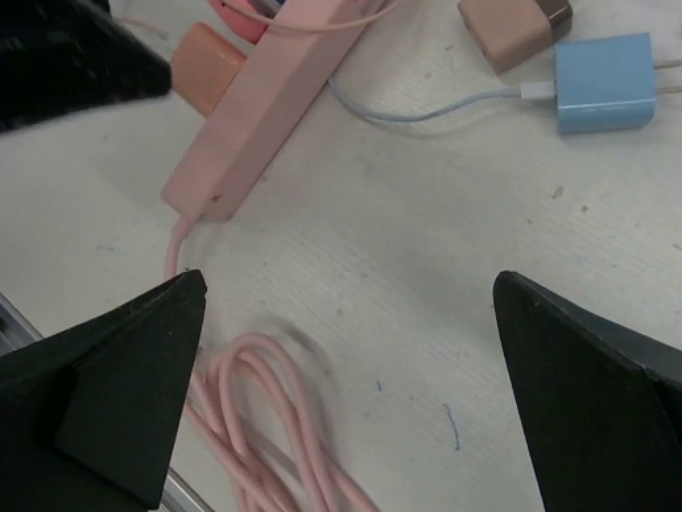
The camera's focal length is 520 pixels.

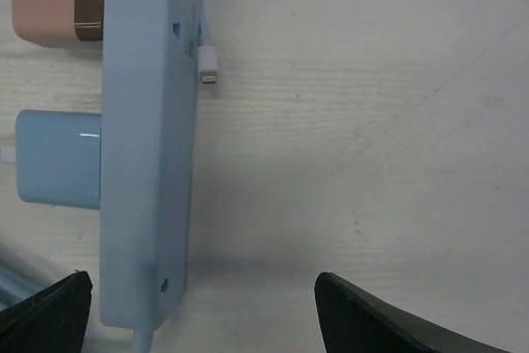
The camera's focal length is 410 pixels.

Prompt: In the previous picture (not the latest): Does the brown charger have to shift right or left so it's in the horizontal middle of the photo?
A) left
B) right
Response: A

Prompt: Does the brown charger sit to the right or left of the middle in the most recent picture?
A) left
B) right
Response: A

